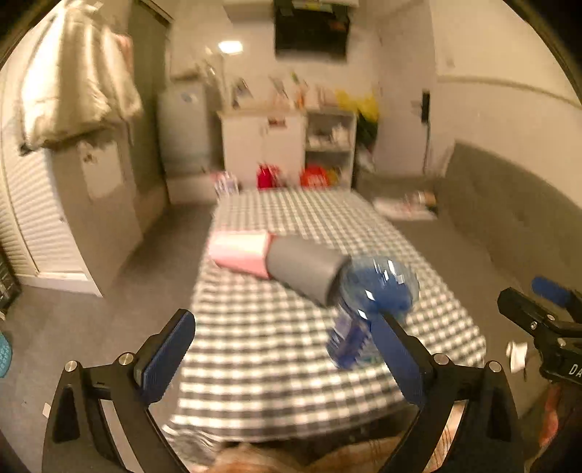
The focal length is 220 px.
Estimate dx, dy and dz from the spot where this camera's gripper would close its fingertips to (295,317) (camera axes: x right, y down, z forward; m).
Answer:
(0.015, 0.049, 0.135)

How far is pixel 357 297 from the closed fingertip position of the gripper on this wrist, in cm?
7.2

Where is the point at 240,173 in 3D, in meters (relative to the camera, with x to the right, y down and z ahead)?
(-0.379, -0.678, 1.894)

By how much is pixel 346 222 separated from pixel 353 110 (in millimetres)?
1867

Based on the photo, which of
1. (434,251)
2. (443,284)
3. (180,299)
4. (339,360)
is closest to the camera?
(339,360)

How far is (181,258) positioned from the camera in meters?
1.222

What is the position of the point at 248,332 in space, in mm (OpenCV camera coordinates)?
(-41, 97, 246)

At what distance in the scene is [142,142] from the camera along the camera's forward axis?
4.425 feet

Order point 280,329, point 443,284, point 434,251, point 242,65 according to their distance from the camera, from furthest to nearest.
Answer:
point 242,65 > point 434,251 > point 443,284 > point 280,329

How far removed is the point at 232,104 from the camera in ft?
6.120

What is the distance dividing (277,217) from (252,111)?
1.575 meters

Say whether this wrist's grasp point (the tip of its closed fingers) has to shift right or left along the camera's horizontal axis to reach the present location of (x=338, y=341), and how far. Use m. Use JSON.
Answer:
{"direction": "right", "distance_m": 0.053}

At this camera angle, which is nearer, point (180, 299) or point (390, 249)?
point (390, 249)

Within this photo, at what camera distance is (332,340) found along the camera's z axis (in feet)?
0.685

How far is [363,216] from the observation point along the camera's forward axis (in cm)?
49.9

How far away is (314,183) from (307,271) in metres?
1.682

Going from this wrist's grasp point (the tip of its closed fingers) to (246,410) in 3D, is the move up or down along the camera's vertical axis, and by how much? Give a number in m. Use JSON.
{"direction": "down", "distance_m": 0.116}

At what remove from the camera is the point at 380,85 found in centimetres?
165.8

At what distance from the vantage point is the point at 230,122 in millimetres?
1643

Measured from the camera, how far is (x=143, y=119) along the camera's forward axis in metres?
1.297

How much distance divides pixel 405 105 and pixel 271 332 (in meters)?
2.001

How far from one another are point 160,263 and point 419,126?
2.022m

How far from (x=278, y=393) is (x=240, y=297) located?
0.143m

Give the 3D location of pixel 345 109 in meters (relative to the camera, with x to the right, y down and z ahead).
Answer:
(0.589, -1.318, 1.763)

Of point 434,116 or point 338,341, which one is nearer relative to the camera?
point 338,341

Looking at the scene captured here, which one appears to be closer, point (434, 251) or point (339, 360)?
point (339, 360)

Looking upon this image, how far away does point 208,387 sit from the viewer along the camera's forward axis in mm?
184
